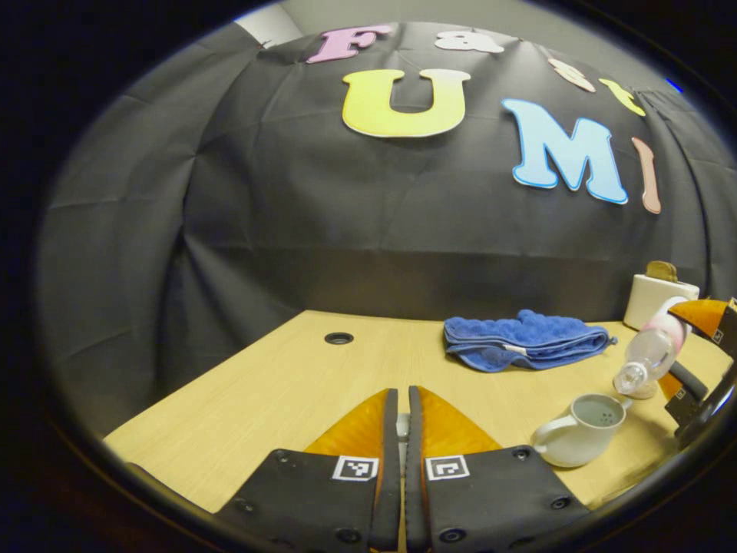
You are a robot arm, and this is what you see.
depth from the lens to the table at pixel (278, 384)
28.7 centimetres or so.
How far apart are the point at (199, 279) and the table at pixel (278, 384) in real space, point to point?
~47.6 centimetres
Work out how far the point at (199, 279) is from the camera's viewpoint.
57.0 centimetres.
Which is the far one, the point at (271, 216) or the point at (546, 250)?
I think the point at (271, 216).
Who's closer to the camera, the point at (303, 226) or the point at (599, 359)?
That would be the point at (599, 359).
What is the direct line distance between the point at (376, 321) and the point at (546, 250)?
It's about 44.6 centimetres.
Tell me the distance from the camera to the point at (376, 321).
56.3 centimetres, roughly.
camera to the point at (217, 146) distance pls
51.4 centimetres.
